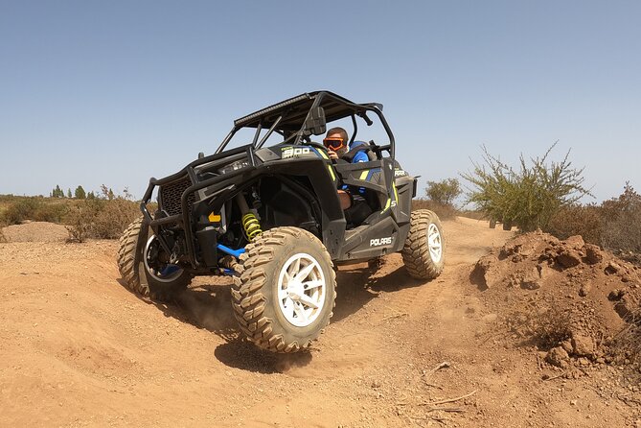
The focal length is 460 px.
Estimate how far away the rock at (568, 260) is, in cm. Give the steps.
Opposite edges: (556, 259), (581, 259)
Actual size: about 27.4 cm
Size in pixels = 581 - 556 = 25 px
Distance = focal length * actual size / size in pixels = 460 * 27.4 / 25 = 504.2 cm
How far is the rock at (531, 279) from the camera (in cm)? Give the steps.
Opposite edges: (532, 267), (532, 289)
Actual size: about 25.5 cm
Size in pixels = 289 - 267 = 22 px
Distance = focal length * actual size / size in pixels = 460 * 25.5 / 22 = 533.2 cm
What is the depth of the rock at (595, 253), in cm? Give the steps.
Opposite edges: (592, 244), (592, 264)
Actual size: about 21.7 cm
Size in pixels = 264 - 244 = 20 px
Distance = focal length * actual size / size in pixels = 460 * 21.7 / 20 = 499.1 cm
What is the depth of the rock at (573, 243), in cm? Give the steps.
Opposite edges: (564, 242), (584, 242)
Actual size: about 25.0 cm
Size in pixels = 584 - 564 = 20 px
Distance = focal length * actual size / size in pixels = 460 * 25.0 / 20 = 575.0 cm
